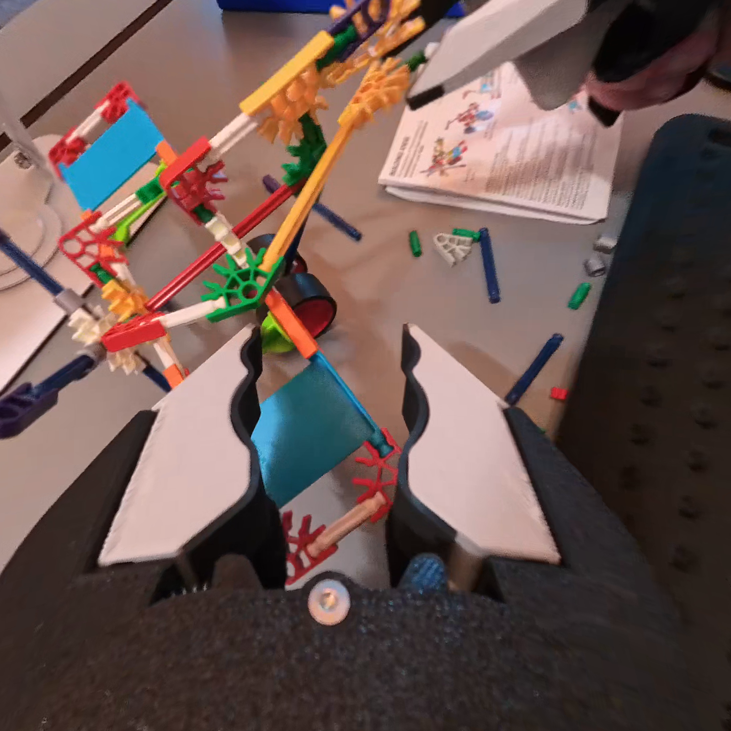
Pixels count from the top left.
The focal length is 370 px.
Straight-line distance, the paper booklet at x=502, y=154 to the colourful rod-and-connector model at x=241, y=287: 220 millimetres.
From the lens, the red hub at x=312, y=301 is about 191 millimetres away.
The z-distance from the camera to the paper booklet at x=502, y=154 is 261 millimetres.
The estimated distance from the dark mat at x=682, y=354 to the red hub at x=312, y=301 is 186 millimetres.
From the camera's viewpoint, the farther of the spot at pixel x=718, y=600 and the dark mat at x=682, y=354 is the dark mat at x=682, y=354.
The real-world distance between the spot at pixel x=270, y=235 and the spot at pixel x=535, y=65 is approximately 141 millimetres.
